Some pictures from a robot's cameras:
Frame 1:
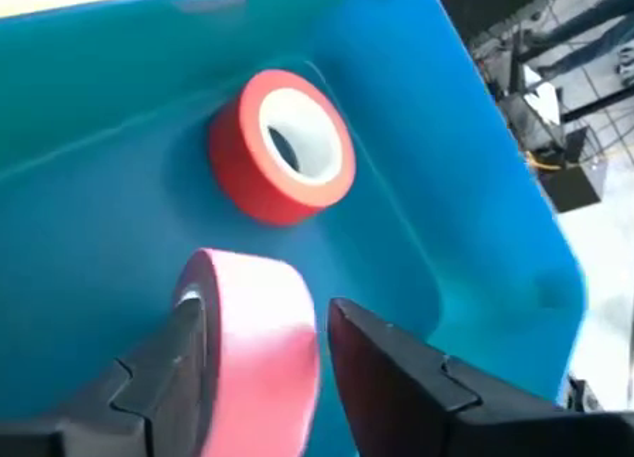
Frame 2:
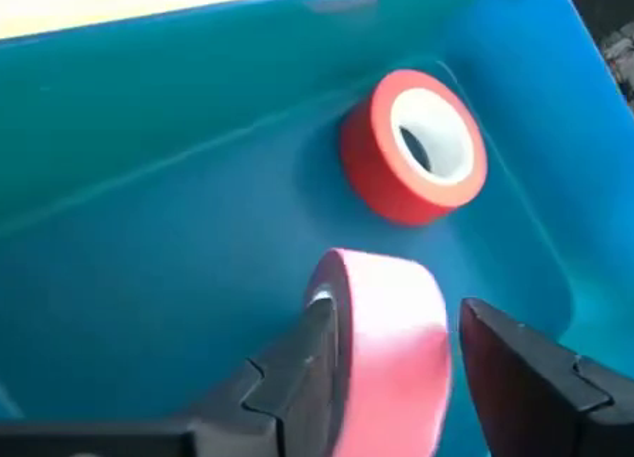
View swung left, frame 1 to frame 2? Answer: Yes.
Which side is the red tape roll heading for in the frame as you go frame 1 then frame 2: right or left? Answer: Right.
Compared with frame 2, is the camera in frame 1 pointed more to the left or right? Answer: Right.
